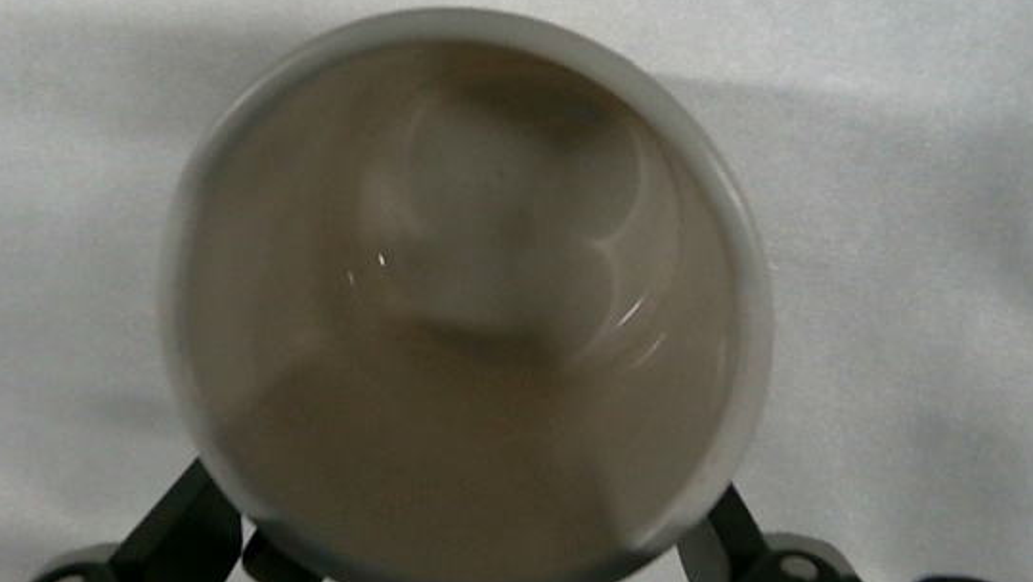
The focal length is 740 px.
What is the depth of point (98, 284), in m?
0.21
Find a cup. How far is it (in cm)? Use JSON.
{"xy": [467, 303], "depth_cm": 18.1}
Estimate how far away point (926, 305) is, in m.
0.18
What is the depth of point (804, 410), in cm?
18.4
